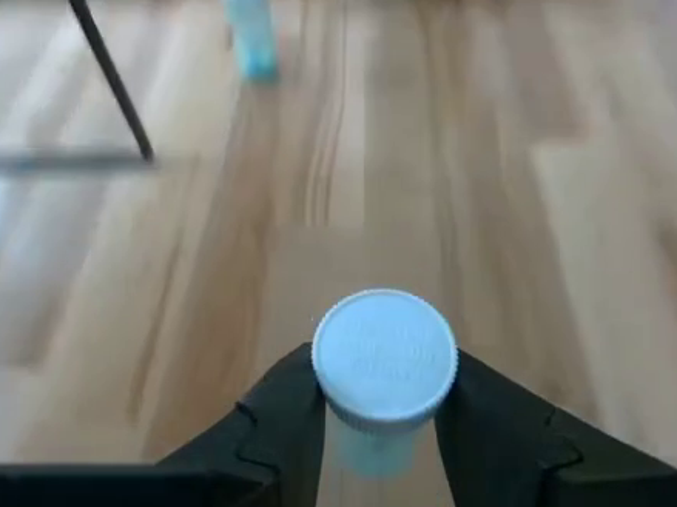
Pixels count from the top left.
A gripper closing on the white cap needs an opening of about 2.5 cm.
